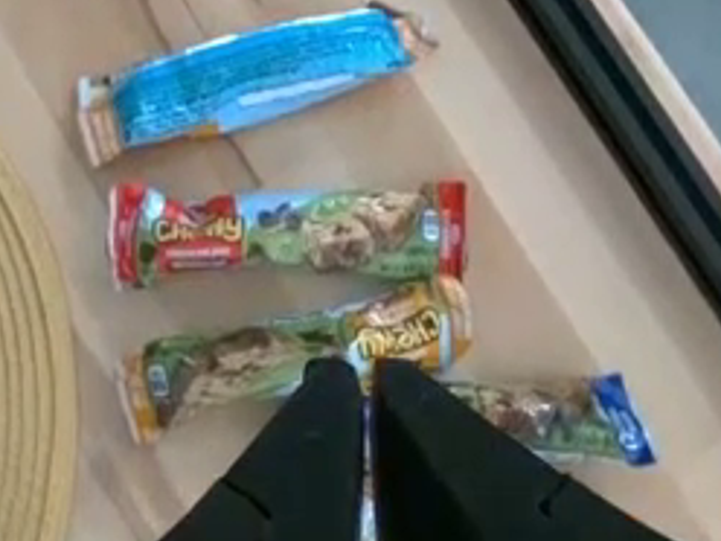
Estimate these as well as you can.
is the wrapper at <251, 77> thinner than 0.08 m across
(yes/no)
yes
